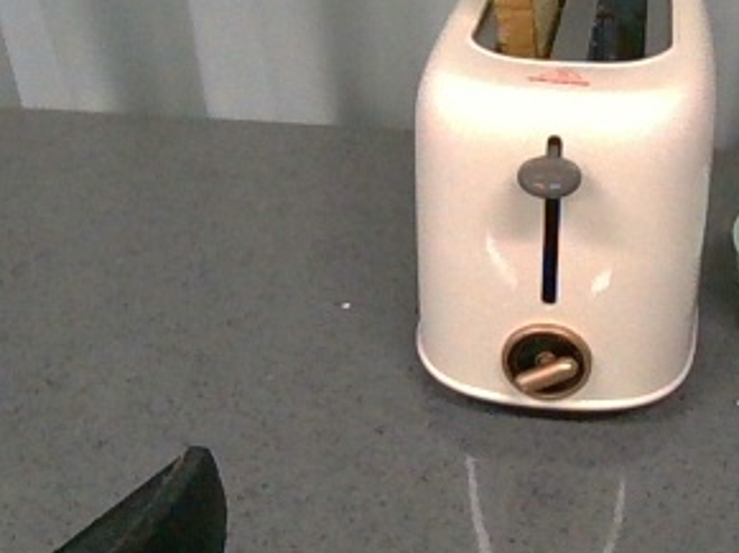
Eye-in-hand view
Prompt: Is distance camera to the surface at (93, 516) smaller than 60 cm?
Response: Yes.

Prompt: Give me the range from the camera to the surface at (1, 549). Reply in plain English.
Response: Close to 43.0 cm.

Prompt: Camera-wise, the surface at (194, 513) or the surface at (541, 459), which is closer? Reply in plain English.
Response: the surface at (194, 513)

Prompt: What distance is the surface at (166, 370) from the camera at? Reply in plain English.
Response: 52.7 cm from the camera.

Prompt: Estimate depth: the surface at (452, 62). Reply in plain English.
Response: The depth is 41.6 cm.

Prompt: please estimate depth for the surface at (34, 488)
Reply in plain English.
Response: 46.0 cm, roughly.

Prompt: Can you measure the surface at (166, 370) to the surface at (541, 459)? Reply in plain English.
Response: approx 19.6 cm

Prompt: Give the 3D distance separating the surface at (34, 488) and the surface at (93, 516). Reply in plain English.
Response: approx 3.5 cm

